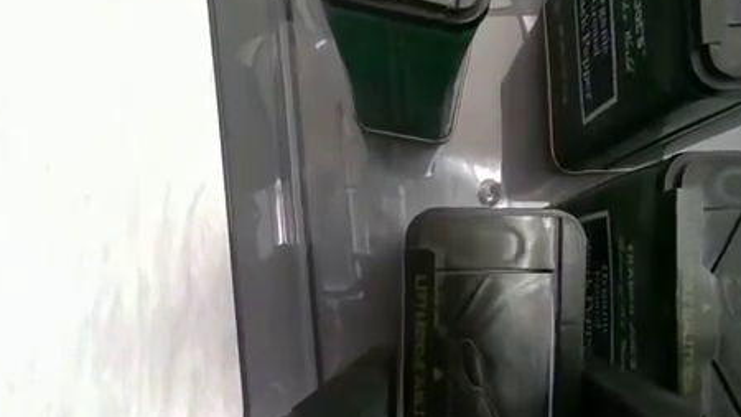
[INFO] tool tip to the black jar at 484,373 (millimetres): 15
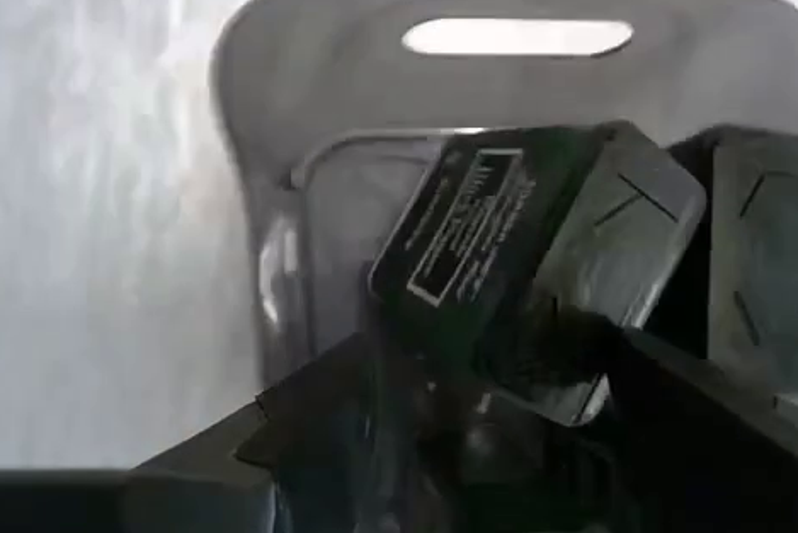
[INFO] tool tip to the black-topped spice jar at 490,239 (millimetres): 23
